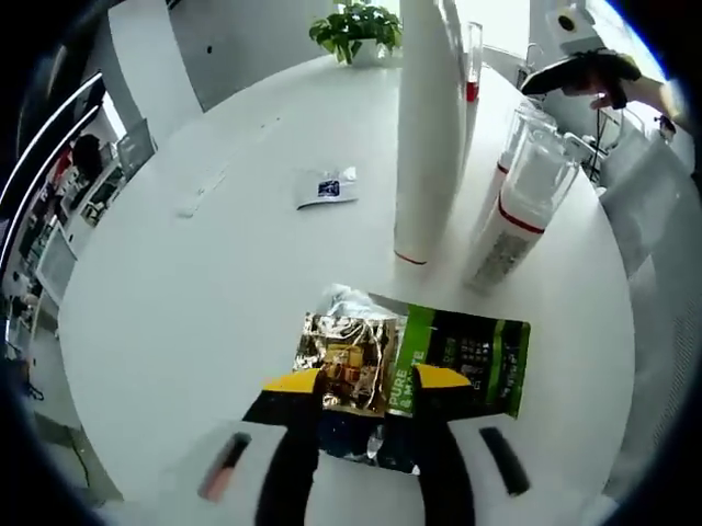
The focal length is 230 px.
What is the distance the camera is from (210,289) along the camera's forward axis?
18.5cm

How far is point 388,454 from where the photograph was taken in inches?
4.02

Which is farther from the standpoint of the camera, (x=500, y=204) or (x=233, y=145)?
(x=233, y=145)

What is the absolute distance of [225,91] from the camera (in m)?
1.943

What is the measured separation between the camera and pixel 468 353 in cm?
13.0

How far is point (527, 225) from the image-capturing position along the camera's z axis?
8.6cm

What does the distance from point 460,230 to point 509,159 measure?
0.297 ft

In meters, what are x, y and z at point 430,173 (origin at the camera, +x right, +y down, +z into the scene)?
(0.030, -0.036, 0.085)

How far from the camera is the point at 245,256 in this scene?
200mm

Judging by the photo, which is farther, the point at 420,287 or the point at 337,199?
the point at 337,199

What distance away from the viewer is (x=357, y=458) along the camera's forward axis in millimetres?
103

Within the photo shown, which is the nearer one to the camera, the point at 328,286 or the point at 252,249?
the point at 328,286

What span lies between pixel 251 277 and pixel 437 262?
15.5cm

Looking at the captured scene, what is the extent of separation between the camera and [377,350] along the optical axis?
0.133 metres

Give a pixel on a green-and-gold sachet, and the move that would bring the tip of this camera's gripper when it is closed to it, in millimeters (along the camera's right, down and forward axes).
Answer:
[416, 350], offset (41, 5, 12)

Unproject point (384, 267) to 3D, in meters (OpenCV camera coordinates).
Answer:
(0.022, 0.004, 0.177)

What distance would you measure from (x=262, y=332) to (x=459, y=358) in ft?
0.459

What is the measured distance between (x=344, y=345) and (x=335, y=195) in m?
0.150

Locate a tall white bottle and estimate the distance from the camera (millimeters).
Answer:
(426, 133), 69 millimeters
